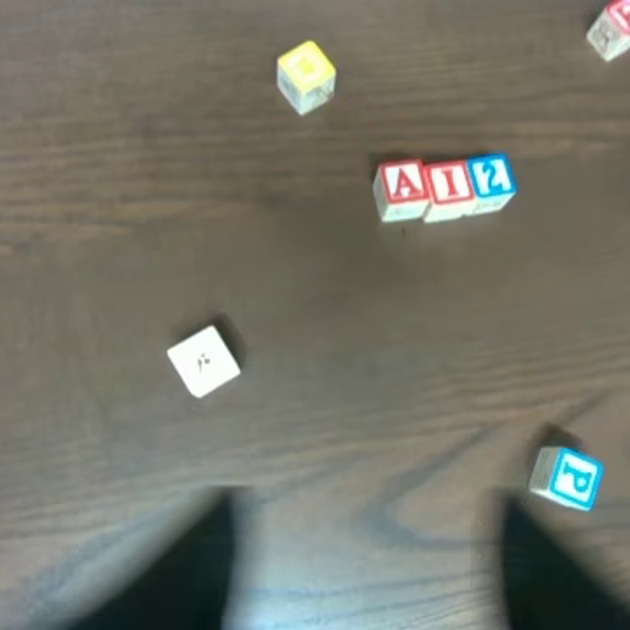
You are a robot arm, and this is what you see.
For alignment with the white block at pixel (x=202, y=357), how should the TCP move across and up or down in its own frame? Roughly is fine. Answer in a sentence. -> The sideways and vertical offset from the gripper's axis to the white block at pixel (x=202, y=357) is 9 centimeters left and 10 centimeters down.
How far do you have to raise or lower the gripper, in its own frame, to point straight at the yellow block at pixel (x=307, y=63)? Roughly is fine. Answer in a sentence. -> The up/down move of the end effector in its own frame that lines it up with the yellow block at pixel (x=307, y=63) is 6 centimeters up.
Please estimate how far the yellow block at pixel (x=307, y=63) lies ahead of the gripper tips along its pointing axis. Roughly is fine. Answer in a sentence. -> The forward offset of the yellow block at pixel (x=307, y=63) from the gripper's fingertips along the gripper's pointing direction is 35 centimeters.
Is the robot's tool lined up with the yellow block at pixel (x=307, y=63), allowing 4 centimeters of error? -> Nope
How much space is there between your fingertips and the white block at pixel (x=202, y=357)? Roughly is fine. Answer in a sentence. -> The distance separating the white block at pixel (x=202, y=357) from the fingertips is 26 centimeters.
